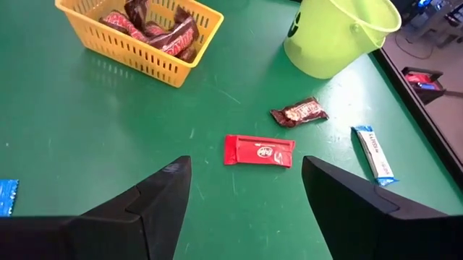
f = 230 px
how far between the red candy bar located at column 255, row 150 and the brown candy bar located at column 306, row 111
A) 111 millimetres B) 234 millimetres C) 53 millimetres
A)

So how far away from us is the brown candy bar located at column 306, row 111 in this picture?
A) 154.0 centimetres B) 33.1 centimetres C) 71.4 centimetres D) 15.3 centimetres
B)

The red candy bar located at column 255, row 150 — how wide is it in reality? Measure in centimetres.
3.2 centimetres.

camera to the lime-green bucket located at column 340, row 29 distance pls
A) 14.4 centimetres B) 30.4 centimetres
B)

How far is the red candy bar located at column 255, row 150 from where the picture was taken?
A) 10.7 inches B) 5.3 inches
A)

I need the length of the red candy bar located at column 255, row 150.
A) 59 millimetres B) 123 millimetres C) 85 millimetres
C)

